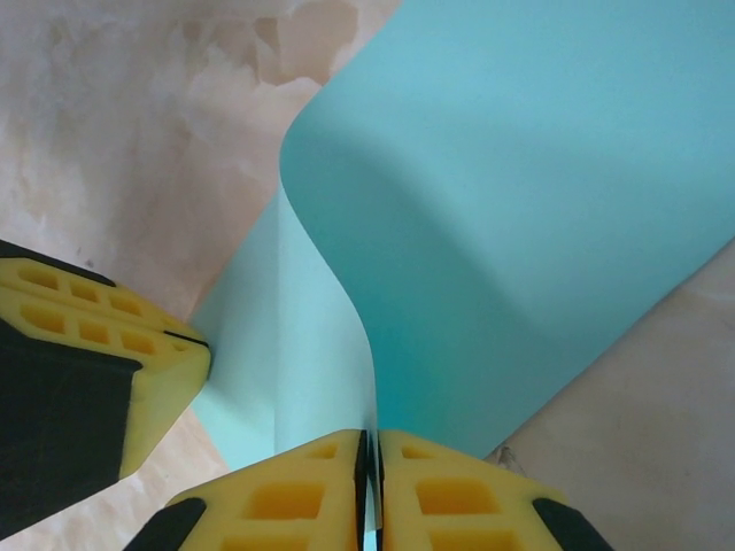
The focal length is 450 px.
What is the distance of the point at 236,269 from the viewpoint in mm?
147

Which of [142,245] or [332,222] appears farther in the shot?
[142,245]

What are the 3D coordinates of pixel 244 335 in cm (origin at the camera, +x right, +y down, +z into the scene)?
(-4.0, 1.8, 14.5)

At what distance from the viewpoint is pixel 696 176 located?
0.087 m

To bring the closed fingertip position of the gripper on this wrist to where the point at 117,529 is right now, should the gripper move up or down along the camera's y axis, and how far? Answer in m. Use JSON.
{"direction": "down", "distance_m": 0.063}

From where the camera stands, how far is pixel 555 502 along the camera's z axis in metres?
0.062

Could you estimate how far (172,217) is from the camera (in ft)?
0.537

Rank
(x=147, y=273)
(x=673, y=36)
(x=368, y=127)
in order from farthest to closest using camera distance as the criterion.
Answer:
1. (x=147, y=273)
2. (x=368, y=127)
3. (x=673, y=36)

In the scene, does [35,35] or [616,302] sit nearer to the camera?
[616,302]

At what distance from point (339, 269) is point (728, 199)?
88 mm

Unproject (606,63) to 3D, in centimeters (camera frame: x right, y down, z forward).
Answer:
(5.1, -4.6, 9.5)

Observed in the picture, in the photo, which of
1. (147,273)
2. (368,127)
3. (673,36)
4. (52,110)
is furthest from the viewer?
(52,110)

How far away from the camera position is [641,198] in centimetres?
9.2

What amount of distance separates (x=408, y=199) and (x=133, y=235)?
0.117m

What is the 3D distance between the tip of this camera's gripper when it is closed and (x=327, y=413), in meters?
0.028

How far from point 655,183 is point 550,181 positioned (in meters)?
0.020

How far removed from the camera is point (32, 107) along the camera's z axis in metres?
0.217

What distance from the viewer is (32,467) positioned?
10.3 cm

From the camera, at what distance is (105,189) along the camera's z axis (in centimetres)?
18.5

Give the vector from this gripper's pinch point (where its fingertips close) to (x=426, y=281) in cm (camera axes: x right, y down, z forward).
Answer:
(1.4, -3.5, 2.1)

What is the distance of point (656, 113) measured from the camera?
0.090m

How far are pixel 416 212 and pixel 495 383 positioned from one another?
4.6 centimetres

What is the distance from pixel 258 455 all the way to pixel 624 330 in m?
0.109

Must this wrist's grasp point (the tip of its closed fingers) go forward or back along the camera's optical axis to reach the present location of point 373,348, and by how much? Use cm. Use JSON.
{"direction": "forward", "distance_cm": 2.7}

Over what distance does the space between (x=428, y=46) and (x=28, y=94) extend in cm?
21.2

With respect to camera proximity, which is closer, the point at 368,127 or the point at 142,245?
the point at 368,127

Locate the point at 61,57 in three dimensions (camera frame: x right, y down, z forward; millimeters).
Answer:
(-140, -102, 205)
